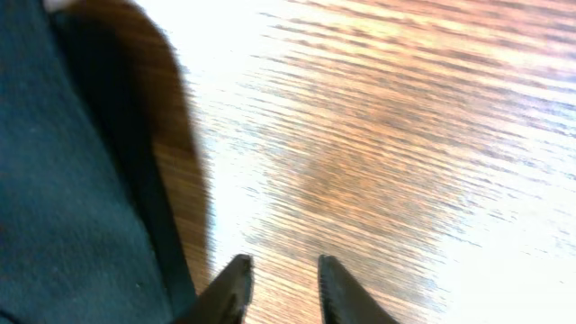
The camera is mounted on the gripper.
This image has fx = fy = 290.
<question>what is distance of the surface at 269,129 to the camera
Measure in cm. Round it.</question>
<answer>11</answer>
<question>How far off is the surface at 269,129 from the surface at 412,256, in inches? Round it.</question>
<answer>3</answer>
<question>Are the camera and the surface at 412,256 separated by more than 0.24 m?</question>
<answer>No.</answer>
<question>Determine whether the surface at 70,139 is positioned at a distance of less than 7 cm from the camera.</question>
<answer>No.</answer>
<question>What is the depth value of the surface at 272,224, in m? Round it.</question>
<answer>0.12</answer>
